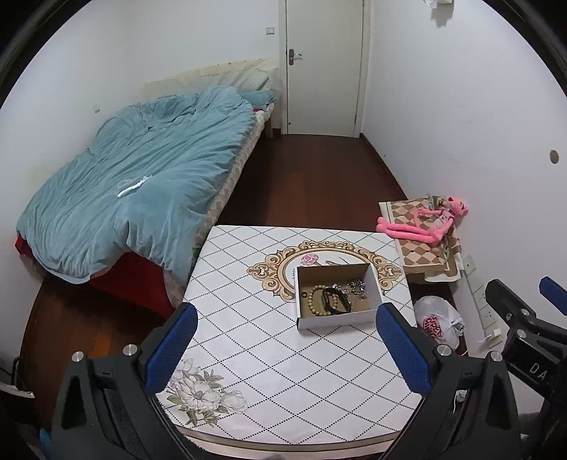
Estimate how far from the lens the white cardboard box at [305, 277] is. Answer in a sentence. I'd say 51.1 cm.
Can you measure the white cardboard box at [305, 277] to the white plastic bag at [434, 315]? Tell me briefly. Roughly 66.0 cm.
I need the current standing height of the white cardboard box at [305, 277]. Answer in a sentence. It stands 6.1 cm high.
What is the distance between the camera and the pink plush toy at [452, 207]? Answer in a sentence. The depth is 78.3 cm.
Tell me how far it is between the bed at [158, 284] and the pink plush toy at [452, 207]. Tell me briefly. ~122.1 cm
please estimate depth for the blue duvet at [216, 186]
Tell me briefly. Estimated at 73.4 cm.
